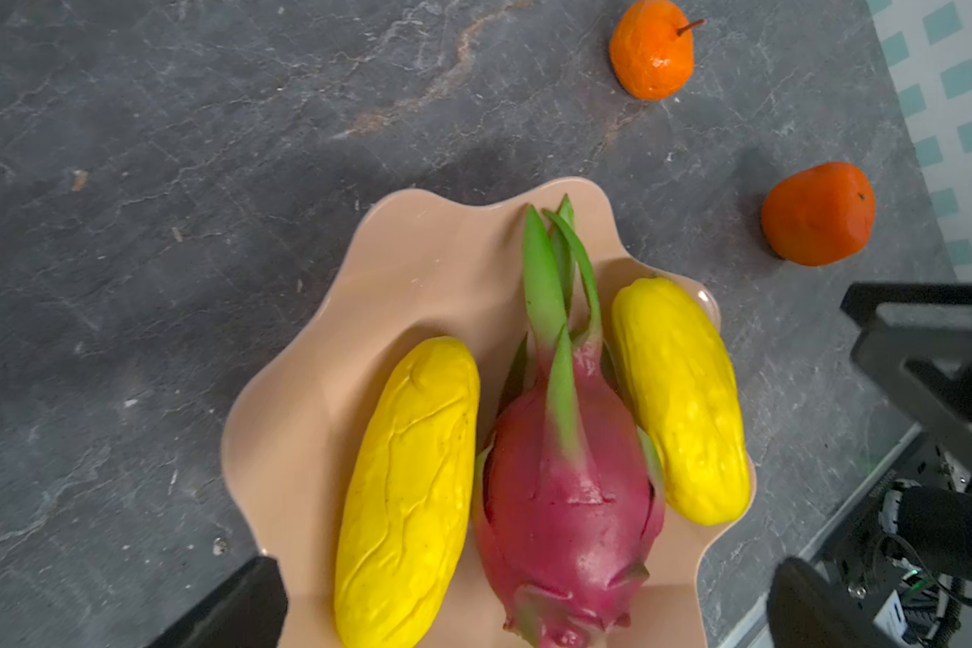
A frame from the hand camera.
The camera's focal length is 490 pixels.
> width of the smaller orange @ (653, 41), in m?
0.059 m
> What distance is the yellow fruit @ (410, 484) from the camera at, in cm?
19.3 cm
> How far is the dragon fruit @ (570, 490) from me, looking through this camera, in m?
0.197 m
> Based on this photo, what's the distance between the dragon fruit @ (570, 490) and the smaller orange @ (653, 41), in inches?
10.8 in
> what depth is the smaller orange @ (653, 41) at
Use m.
0.322 m
